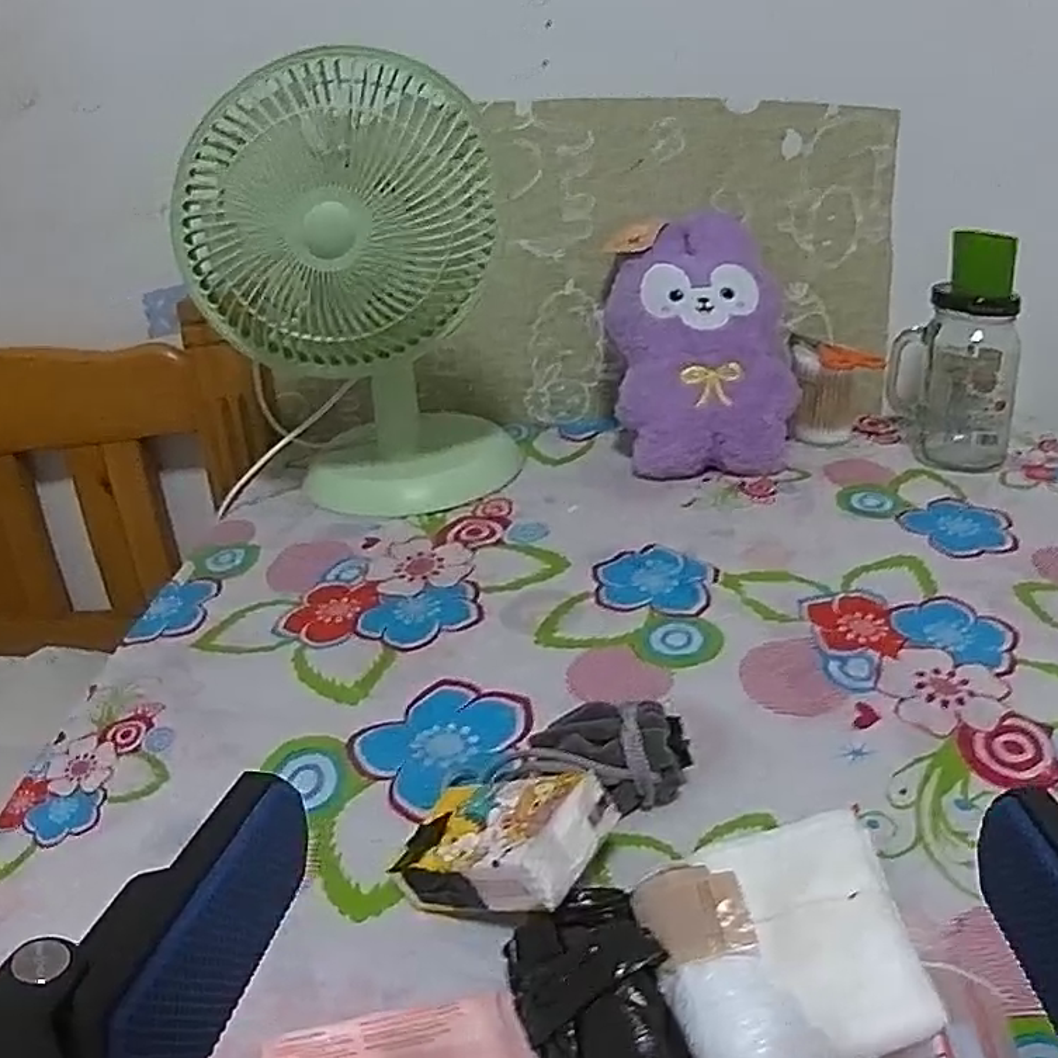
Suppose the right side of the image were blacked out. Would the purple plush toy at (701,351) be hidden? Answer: yes
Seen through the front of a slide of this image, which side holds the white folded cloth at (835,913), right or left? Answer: right
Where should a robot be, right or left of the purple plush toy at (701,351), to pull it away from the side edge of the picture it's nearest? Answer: left
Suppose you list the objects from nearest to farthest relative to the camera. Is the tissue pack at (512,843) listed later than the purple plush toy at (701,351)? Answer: no
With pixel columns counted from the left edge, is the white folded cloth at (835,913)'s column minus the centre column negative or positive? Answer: positive
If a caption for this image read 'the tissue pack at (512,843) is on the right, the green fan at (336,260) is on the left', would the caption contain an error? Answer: no
